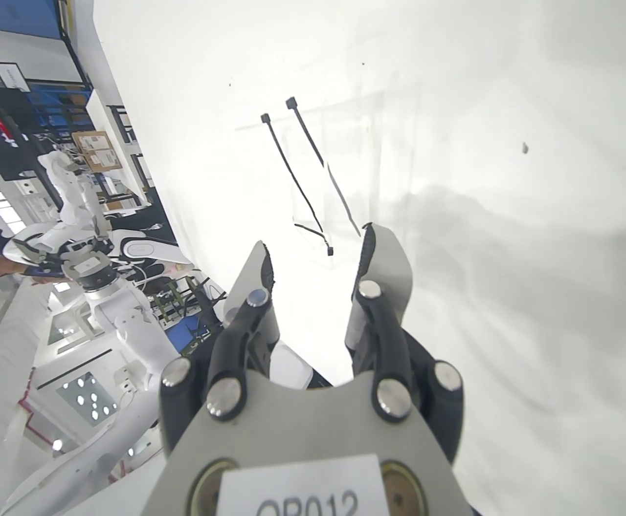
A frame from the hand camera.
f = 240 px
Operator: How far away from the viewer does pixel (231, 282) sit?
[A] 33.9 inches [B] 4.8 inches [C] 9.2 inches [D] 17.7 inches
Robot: [D]
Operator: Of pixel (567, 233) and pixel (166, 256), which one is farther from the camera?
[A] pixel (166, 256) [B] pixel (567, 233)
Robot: [A]
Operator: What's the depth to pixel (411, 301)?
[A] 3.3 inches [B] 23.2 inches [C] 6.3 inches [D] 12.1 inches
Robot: [C]
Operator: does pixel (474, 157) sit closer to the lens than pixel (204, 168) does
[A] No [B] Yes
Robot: [B]
